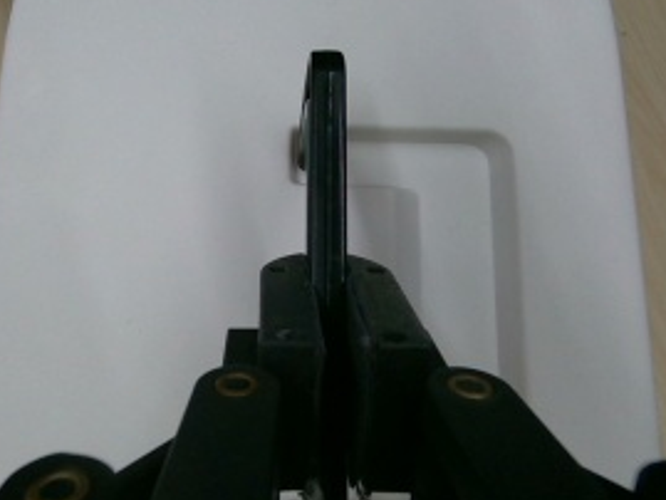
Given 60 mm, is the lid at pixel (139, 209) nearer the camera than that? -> No
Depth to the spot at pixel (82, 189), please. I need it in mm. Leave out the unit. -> 121
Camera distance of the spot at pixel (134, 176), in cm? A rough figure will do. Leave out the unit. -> 12
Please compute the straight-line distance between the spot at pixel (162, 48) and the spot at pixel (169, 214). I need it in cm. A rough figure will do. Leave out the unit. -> 4
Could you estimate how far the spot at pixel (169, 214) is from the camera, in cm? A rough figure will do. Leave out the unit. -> 12
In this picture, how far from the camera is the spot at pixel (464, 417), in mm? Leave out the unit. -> 66
